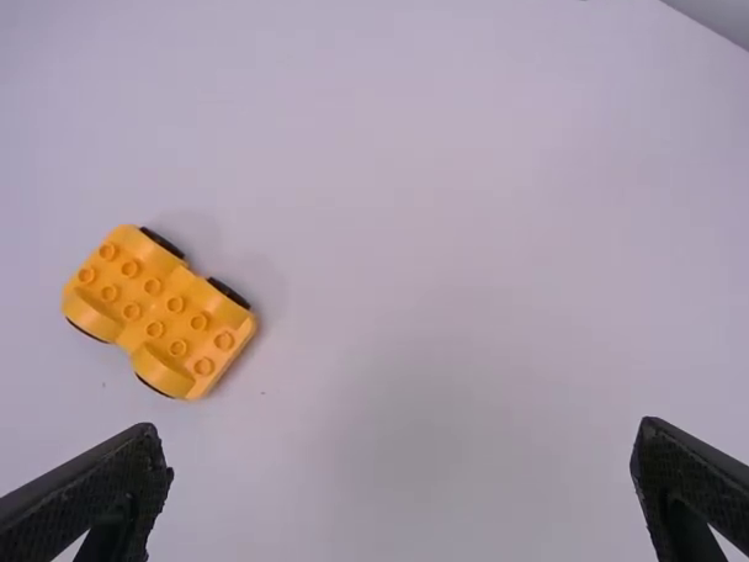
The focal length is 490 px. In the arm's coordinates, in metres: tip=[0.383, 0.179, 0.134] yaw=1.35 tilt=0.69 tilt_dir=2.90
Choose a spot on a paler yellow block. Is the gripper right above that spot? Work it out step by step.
Paler yellow block: pixel (136, 297)
Spot straight below the gripper: (394, 412)
Gap right in the picture ≈ -0.134 m
Gap up in the picture ≈ 0.059 m
Picture right, in the arm's axes = (cos(yaw), sin(yaw)) = (cos(1.35), sin(1.35)) = (0.219, 0.976)
Picture up, in the arm's axes = (-sin(yaw), cos(yaw)) = (-0.976, 0.219)
Move = gap right · picture right + gap up · picture up = -0.134 · (0.219, 0.976) + 0.059 · (-0.976, 0.219) = (-0.087, -0.118) m
New position = tip + move = (0.383, 0.179) + (-0.087, -0.118) = (0.296, 0.061) m
Distance to move = √((-0.087)² + (-0.118)²) = 0.147 m
Lined up (within 0.02 m)? 0.147 ≥ 0.02, so no
